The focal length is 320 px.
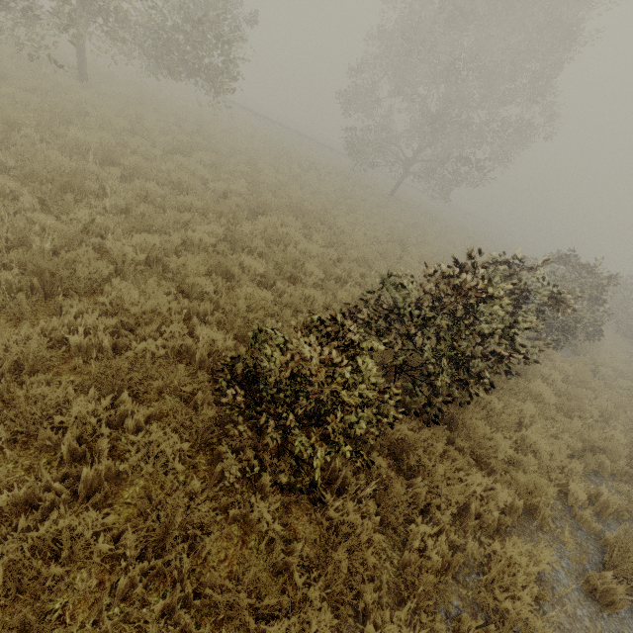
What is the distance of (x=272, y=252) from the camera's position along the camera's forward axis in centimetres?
843

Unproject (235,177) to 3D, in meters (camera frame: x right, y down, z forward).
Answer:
(-3.21, -5.53, 12.60)

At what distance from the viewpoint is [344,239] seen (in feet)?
39.3

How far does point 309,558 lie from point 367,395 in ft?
6.77

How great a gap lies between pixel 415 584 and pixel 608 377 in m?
15.2

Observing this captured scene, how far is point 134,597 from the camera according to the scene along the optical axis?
268cm

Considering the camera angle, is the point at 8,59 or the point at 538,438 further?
the point at 8,59

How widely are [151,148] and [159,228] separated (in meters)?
6.19

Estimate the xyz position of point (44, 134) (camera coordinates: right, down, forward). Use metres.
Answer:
(-7.31, -4.90, 8.49)

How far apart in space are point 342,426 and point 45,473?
269cm

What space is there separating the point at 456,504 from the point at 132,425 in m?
4.50

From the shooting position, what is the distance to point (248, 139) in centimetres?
2078

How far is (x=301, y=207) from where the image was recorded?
13.3m

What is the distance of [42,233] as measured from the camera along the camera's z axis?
213 inches

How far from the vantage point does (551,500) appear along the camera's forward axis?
201 inches

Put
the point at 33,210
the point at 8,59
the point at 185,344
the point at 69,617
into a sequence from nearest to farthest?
the point at 69,617
the point at 185,344
the point at 33,210
the point at 8,59

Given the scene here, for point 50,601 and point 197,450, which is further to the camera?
point 197,450

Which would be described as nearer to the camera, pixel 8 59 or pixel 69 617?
pixel 69 617

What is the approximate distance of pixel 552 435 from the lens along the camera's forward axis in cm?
753

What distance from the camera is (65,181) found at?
6426 millimetres

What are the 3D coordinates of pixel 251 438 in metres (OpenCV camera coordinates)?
(-0.81, 1.52, 3.94)

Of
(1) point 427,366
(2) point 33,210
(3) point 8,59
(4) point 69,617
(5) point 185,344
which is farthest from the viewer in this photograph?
(3) point 8,59

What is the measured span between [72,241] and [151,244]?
1211 mm
